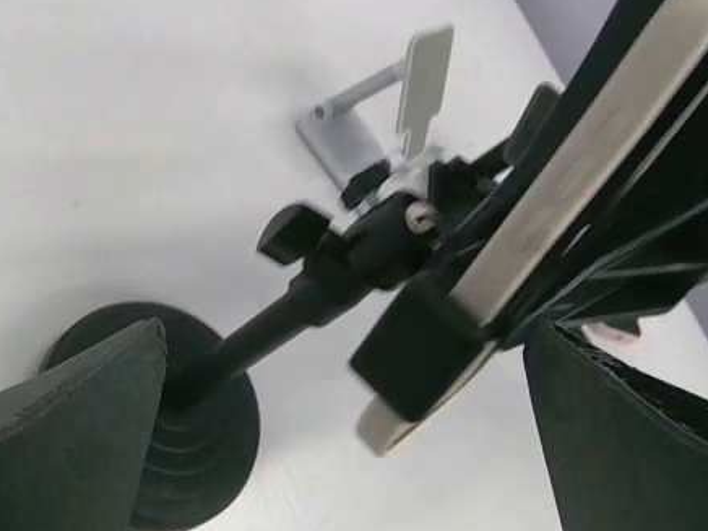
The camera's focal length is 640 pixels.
> Is the tilted phone near (593, 153) located more distant from the camera compared to the stand near (179, 429)?
[A] No
[B] Yes
[A] No
> Can you tell me whether the point at (124, 439) or the point at (528, 250) is closer to the camera?
[A] the point at (528, 250)
[B] the point at (124, 439)
[B] the point at (124, 439)
> i need the depth for the point at (93, 106)
[A] 7.1 in
[B] 14.7 in
[B] 14.7 in
> 30 in: is the point at (90, 25) farther than that from the camera?
[A] No
[B] Yes
[A] No
> Need the camera-distance difference: the point at (322, 39) minus the point at (419, 478).
[A] 28.1 in
[B] 12.8 in
[C] 5.8 in
[D] 61.9 in
[C] 5.8 in
